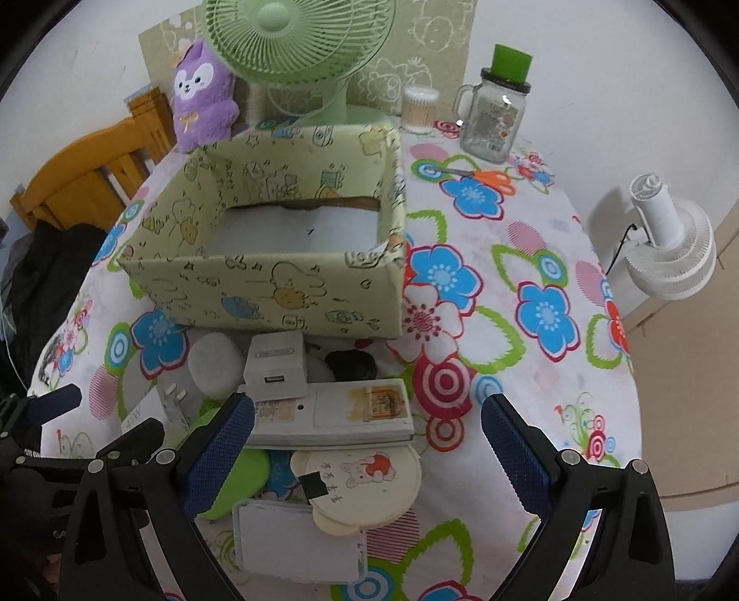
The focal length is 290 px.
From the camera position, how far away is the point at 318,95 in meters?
0.39

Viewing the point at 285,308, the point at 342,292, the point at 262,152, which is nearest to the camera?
the point at 342,292

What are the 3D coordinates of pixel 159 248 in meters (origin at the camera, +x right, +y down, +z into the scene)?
(-0.165, -0.054, 0.176)

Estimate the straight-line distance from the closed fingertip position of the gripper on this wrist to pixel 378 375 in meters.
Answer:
0.08

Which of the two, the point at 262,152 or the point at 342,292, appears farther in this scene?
the point at 262,152

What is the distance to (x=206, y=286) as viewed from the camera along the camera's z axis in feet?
0.51

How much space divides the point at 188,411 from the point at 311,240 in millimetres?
190

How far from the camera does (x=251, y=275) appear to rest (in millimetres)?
142

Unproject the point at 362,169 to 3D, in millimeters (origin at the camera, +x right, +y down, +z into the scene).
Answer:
(-4, -134, 237)

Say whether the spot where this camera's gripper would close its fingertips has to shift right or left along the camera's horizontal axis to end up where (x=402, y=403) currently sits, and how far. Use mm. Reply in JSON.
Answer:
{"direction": "right", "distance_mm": 22}

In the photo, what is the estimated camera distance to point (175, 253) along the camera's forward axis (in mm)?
197

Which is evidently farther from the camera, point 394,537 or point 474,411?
point 474,411

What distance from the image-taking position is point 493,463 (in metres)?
0.18

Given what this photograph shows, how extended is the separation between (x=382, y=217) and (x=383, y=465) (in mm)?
179

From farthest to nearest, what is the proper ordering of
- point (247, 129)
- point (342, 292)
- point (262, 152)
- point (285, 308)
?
point (247, 129) > point (262, 152) > point (285, 308) > point (342, 292)

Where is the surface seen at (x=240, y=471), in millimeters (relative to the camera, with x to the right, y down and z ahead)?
(-90, 110, 167)

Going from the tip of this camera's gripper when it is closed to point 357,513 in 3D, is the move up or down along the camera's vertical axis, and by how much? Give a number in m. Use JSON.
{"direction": "down", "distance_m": 0.074}

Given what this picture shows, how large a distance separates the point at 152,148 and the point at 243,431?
0.64 metres

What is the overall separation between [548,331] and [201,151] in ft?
1.23

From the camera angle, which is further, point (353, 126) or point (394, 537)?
point (353, 126)

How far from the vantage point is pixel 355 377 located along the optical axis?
0.673 ft

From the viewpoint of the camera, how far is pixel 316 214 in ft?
0.90

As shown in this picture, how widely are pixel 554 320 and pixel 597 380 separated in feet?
0.25

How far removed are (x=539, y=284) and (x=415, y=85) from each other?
0.39 m

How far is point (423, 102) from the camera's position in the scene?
0.33 metres

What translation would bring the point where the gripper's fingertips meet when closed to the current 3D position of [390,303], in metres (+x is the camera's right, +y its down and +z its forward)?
(0.012, -0.044, 0.032)

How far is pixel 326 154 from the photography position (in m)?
0.22
